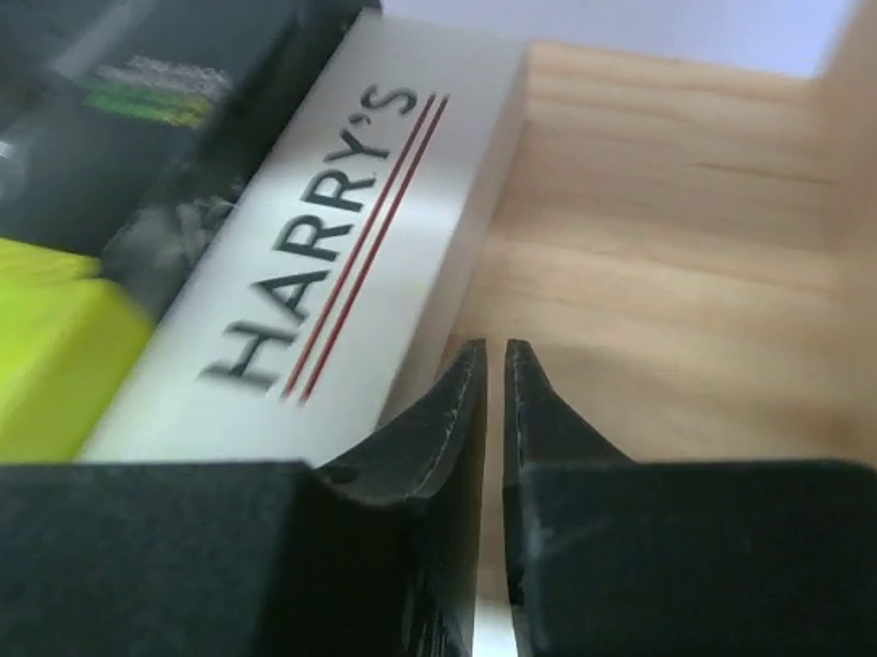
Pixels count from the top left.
Operator: Robot, is the white box at 314,316 under 20mm from your finger tips?
[A] Yes
[B] No
Robot: B
